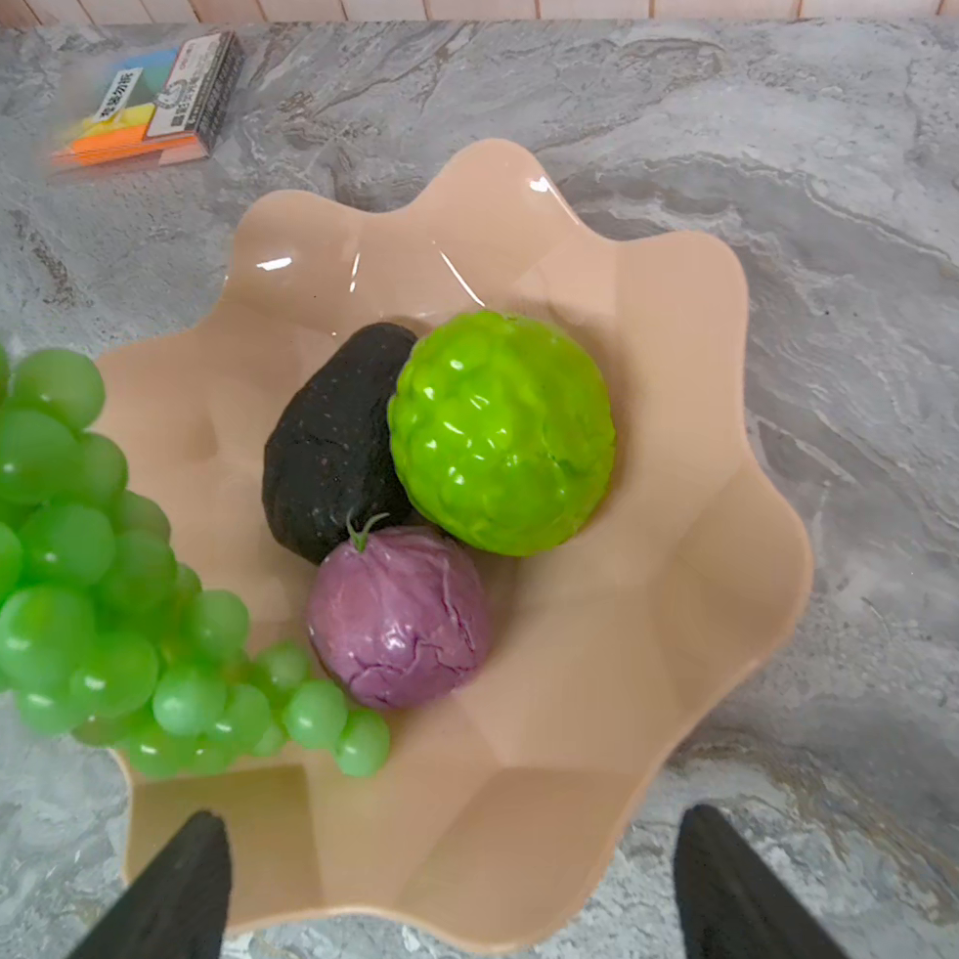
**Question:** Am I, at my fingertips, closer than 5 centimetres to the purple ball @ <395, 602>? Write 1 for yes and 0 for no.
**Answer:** 0

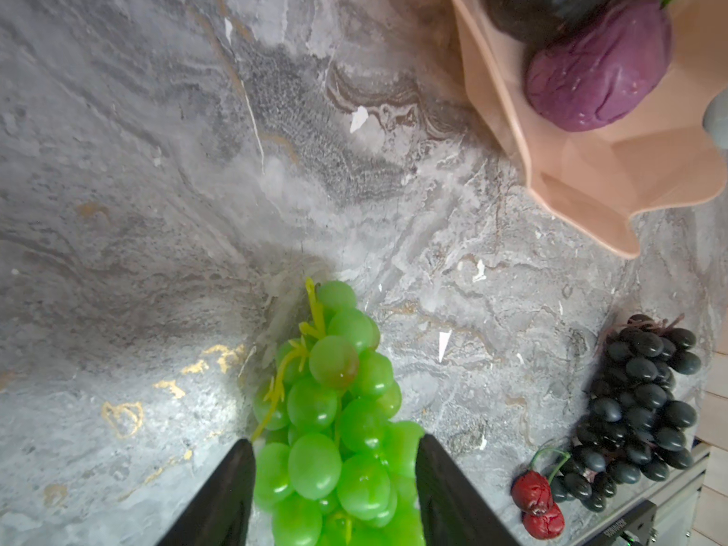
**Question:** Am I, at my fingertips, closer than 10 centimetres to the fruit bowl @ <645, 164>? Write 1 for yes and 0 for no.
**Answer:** 0

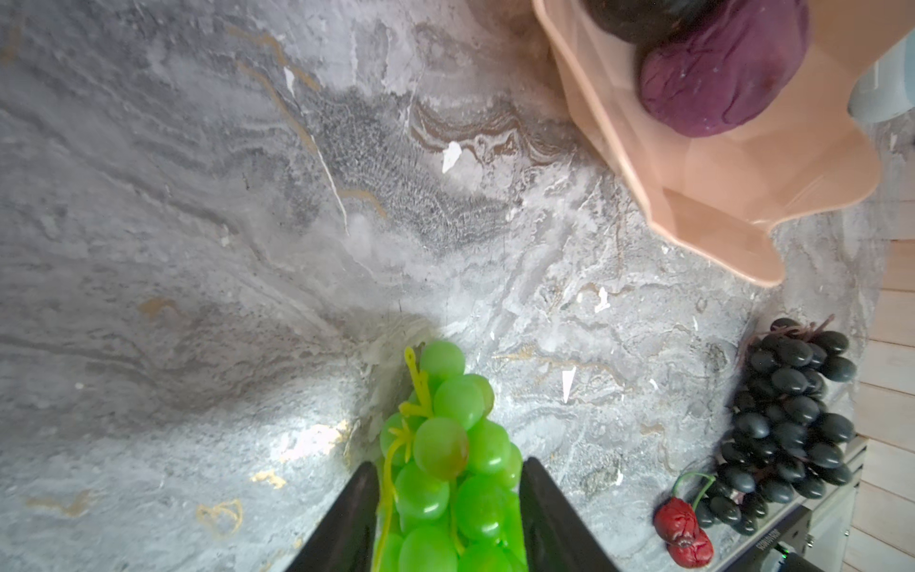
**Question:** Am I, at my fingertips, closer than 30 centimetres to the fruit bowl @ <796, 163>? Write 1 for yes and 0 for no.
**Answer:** 1

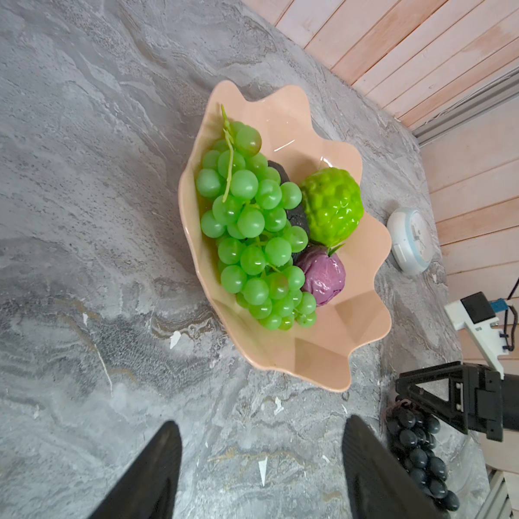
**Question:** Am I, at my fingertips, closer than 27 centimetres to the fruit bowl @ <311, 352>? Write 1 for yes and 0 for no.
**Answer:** 1

